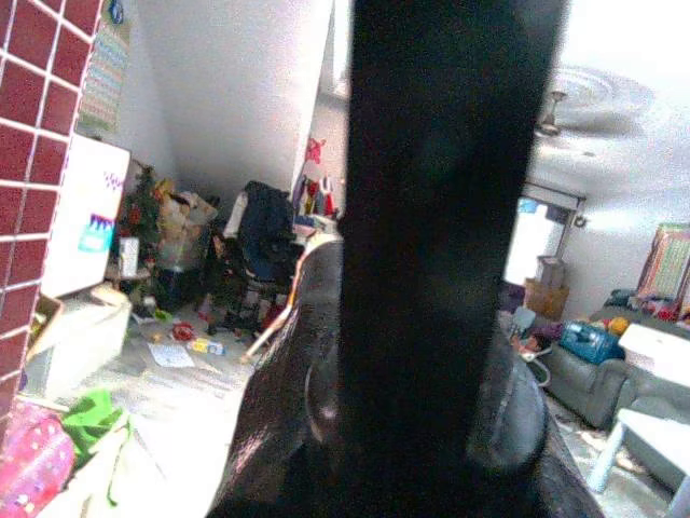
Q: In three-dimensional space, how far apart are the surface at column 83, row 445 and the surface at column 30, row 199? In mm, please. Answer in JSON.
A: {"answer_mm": 674}
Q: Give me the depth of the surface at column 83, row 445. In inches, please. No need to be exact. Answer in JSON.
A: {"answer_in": 34}
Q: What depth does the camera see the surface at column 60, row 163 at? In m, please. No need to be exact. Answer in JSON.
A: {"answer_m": 0.43}
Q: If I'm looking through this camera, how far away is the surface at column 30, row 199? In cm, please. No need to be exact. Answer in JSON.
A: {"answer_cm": 41}
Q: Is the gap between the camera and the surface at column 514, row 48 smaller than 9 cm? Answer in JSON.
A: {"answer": true}
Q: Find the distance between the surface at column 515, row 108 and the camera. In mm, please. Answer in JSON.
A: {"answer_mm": 48}
